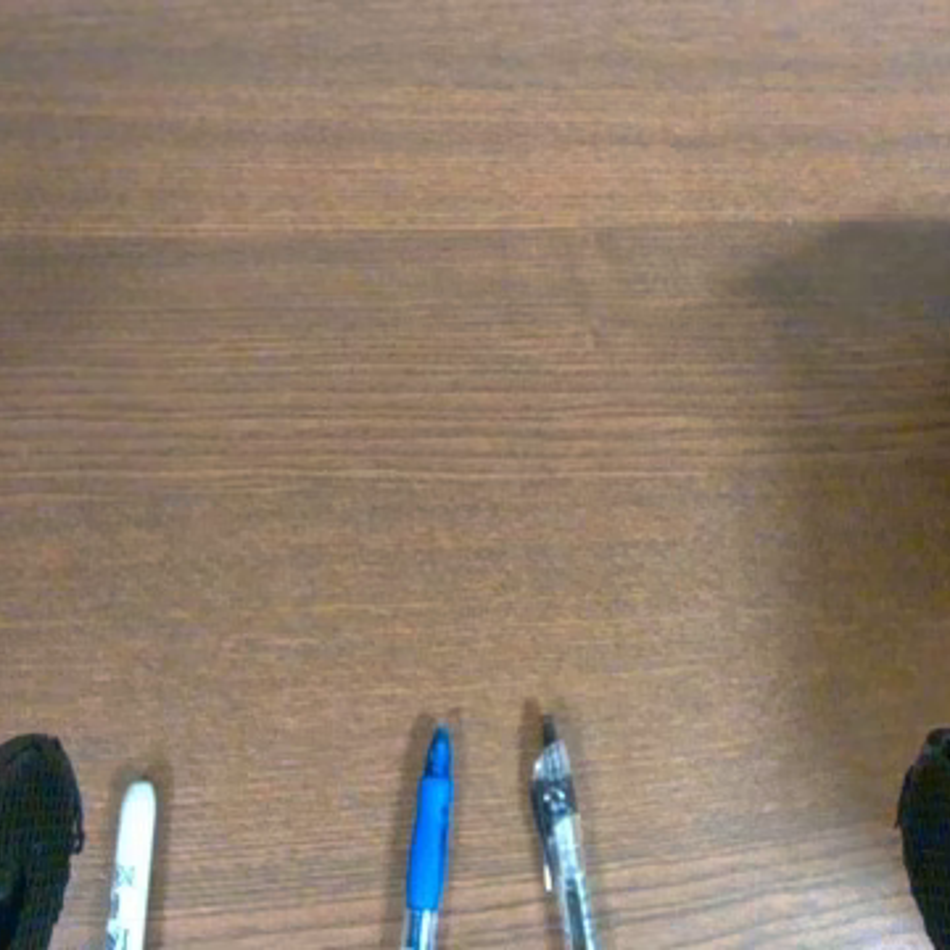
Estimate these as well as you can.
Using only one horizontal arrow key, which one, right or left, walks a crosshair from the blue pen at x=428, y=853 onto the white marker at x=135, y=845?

Left.

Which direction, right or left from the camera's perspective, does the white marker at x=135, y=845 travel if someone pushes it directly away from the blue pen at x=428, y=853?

Left.

